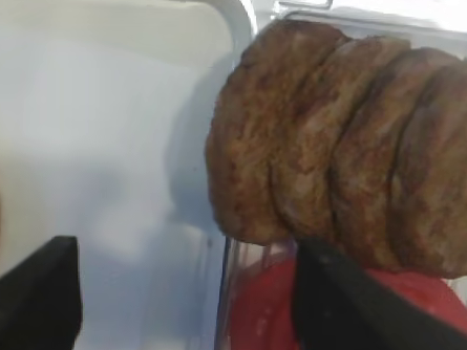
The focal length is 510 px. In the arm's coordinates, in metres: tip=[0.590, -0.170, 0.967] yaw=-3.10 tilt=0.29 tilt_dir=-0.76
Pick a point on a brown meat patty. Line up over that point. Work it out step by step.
Brown meat patty: at (334, 91)
Spot straight below the gripper: (222, 210)
Error right in the picture ~ 0.038 m
Error up in the picture ~ 0.042 m
Picture right, in the arm's axes = (cos(yaw), sin(yaw)) = (cos(-3.10), sin(-3.10)) = (-0.999, -0.042)
Picture up, in the arm's axes = (-sin(yaw), cos(yaw)) = (0.042, -0.999)
Move = error right * picture right + error up * picture up = 0.038 * (-0.999, -0.042) + 0.042 * (0.042, -0.999) = (-0.036, -0.044) m
Target = tip + move = (0.590, -0.170) + (-0.036, -0.044) = (0.554, -0.214) m
Length of the move = sqrt((-0.036)**2 + (-0.044)**2) = 0.057 m
Lined up before moving (within 0.02 m)? 0.057 >= 0.02, so no
